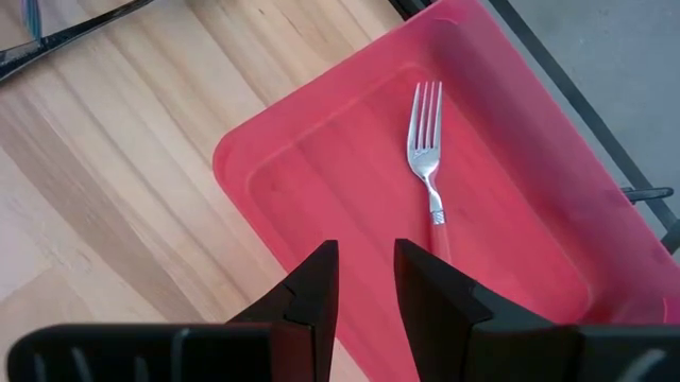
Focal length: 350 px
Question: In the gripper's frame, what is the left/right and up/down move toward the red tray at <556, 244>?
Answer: 157 mm to the right, 74 mm down

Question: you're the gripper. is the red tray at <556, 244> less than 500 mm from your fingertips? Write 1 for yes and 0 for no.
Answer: 1

